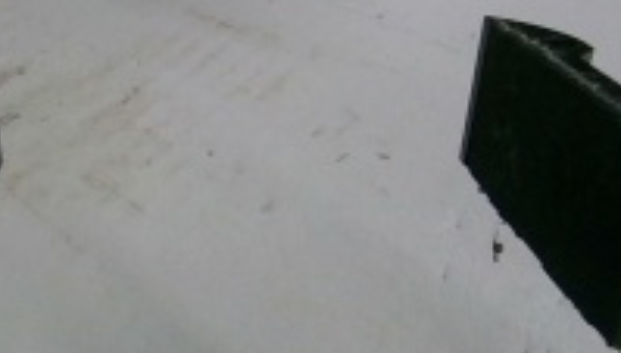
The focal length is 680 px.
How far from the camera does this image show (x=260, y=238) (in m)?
0.21

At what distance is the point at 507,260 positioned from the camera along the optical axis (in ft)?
0.66

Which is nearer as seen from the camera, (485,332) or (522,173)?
(522,173)

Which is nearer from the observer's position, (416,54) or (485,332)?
(485,332)

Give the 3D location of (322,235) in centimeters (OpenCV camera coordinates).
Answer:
(0.3, 1.7, 20.7)

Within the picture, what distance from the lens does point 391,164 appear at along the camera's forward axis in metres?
0.23

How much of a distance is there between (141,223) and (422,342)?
0.09 meters

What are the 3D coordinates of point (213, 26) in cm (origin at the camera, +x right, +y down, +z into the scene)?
(-4.2, -6.5, 28.8)

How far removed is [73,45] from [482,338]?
0.646 feet

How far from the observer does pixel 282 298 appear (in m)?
0.19

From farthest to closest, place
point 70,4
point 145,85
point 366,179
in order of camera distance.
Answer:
point 70,4
point 145,85
point 366,179

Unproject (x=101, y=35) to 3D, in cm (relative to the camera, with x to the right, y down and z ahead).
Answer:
(-9.2, -6.2, 28.4)

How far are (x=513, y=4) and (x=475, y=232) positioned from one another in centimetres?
12.7

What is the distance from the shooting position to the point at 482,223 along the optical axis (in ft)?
0.69

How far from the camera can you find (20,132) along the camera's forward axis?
0.783 feet

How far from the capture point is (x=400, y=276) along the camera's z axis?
0.20 meters

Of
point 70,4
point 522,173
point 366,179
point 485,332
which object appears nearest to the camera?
point 522,173

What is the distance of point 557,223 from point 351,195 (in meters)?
0.12

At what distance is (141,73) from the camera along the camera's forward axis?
264mm

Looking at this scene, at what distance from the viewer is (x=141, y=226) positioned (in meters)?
0.21

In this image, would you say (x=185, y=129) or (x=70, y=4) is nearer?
(x=185, y=129)

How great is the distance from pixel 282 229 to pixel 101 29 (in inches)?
5.50

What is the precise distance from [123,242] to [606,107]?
5.93 inches
